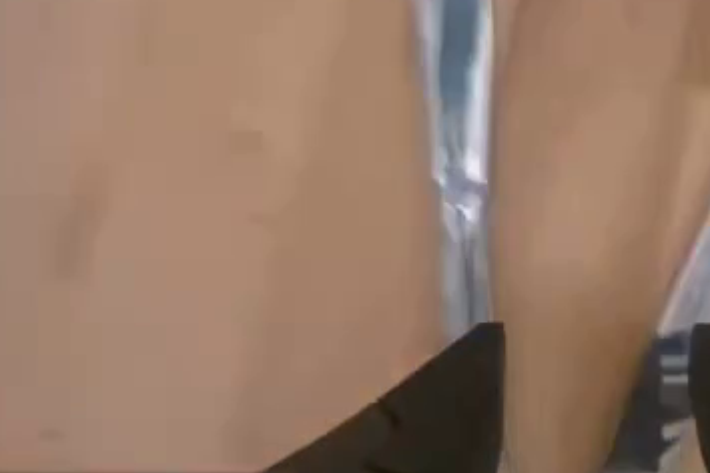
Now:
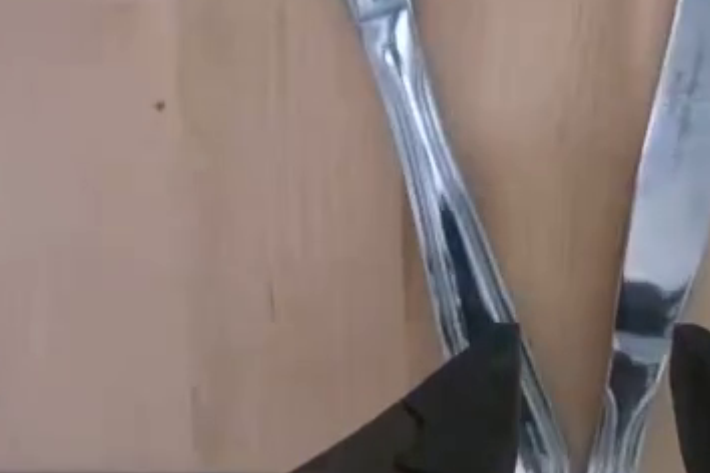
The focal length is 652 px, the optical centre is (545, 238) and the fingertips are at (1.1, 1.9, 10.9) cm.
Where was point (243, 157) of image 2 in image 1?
[316, 273]
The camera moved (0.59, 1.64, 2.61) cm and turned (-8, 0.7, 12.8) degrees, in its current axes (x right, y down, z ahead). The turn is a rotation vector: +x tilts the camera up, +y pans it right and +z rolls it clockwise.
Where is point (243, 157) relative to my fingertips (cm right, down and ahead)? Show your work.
Match in image 1: (316, 273)
Lens distortion: small
With the camera's turn undone = (316, 273) rotated by (8, -0.7, -12.8) degrees = (311, 233)
Shift in y = 233 - 157 = 76 px
Pixels from centre = 233 - 238 = -5 px
Depth = (focal length * move down - pixels from centre * move ahead) / shift = (652 * 1.64 - (-5) * 2.61) / 76 = (1069.28 - (-13.05)) / 76 = 1082.33 / 76 = 14.2 cm
Right of the camera = (x - centre x) * depth / focal length = (243 - 545) * 14.2 / 652 = -6.6 cm
Down from the camera = (y - centre y) * depth / focal length = (157 - 238) * 14.2 / 652 = -1.8 cm
Offset = (right, down, depth) - fingertips = (-6.6, -1.8, 14.2) - (1.1, 1.9, 10.9) = (-7.7, -3.7, 3.3) cm
Between the fingers? no
